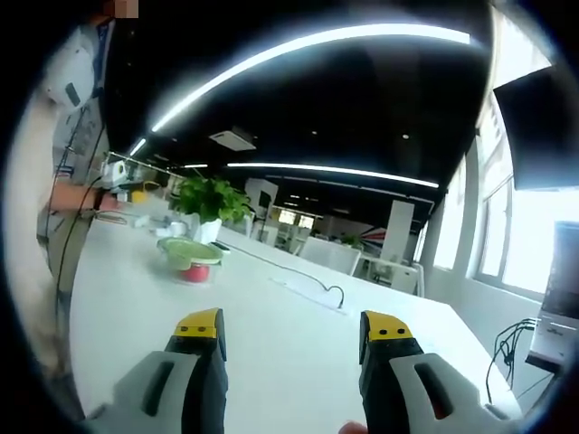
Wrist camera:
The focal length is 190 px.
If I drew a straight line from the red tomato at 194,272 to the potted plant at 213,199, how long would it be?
About 44.9 centimetres.
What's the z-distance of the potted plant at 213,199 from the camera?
About 73.7 centimetres.
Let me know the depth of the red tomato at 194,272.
About 35.9 centimetres.
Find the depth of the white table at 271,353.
About 24.1 centimetres.
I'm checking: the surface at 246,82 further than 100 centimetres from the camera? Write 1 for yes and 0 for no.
1
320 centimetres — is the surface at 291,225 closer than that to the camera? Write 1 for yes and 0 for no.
0
